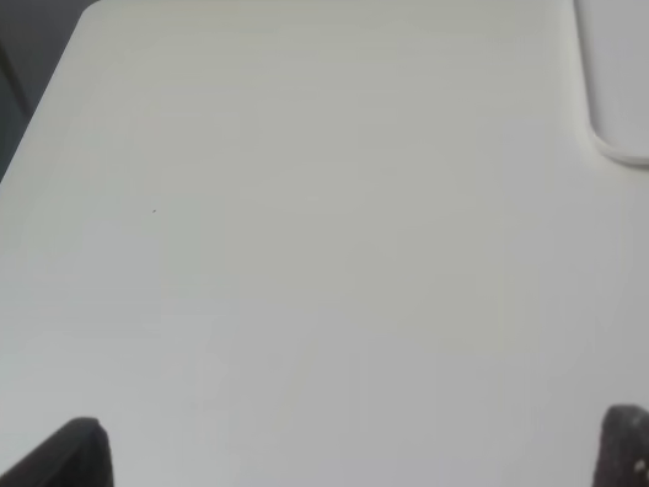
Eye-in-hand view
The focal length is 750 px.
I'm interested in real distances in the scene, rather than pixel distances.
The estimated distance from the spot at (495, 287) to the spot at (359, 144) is 15.4 cm.
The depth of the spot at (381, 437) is 40.0 cm.
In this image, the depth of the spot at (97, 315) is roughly 45.8 cm.
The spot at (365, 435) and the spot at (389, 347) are 5.7 cm apart.
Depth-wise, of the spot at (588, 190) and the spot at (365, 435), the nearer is the spot at (365, 435).
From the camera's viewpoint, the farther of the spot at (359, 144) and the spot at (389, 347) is the spot at (359, 144).
